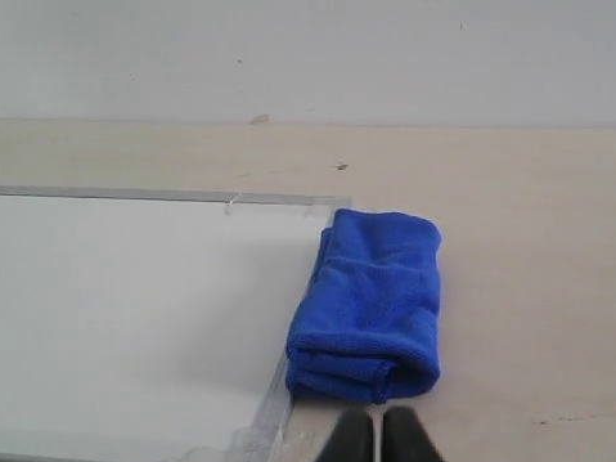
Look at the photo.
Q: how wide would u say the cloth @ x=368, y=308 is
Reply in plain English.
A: Something like 9.0 centimeters.
